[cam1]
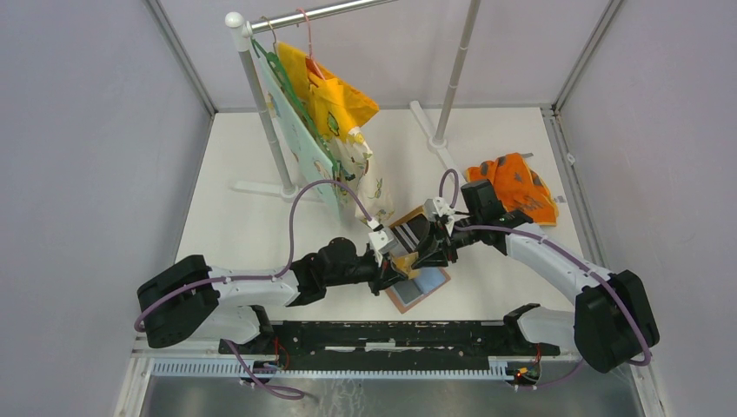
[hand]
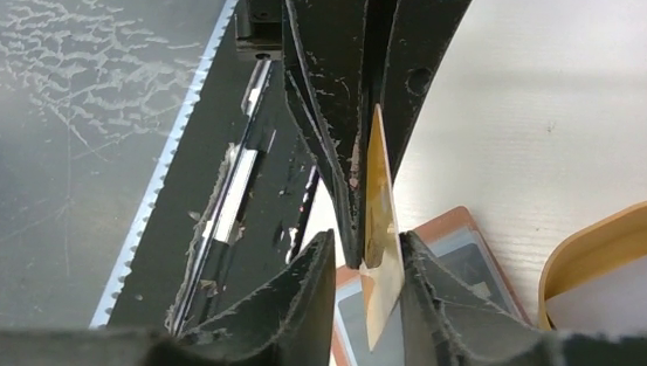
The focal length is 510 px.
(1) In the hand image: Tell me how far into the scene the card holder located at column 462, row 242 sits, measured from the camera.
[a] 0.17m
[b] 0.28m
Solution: b
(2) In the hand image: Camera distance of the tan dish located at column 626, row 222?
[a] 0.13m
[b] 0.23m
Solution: b
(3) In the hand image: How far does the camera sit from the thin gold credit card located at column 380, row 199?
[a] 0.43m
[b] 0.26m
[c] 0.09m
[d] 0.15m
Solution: d
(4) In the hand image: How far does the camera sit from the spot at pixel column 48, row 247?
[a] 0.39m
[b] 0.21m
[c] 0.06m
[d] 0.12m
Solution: a
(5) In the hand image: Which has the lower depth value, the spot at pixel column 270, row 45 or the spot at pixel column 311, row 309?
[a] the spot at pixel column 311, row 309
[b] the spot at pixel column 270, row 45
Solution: a
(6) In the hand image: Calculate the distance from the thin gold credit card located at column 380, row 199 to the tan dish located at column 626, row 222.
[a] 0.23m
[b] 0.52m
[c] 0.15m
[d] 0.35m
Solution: c
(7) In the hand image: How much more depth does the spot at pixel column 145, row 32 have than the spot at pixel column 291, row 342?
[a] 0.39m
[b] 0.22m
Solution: a
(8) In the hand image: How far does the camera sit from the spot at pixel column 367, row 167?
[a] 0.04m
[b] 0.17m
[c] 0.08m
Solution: b
